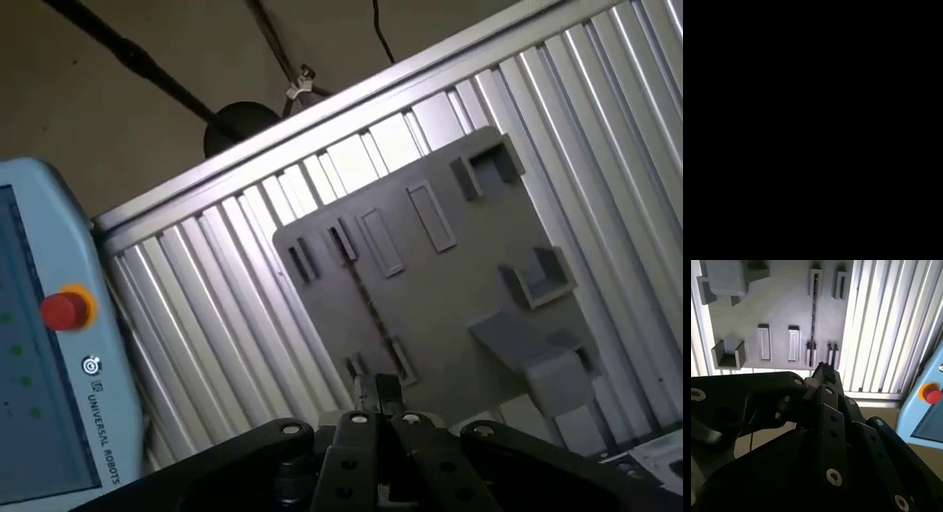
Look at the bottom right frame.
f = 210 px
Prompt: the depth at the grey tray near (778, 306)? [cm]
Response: 31.1 cm

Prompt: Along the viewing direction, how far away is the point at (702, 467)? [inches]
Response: 2.5 in

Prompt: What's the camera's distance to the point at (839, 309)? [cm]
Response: 31.7 cm

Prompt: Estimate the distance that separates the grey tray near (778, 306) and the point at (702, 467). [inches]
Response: 11.3 in

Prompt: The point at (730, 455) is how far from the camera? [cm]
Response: 7.2 cm

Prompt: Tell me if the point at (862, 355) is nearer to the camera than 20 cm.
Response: no

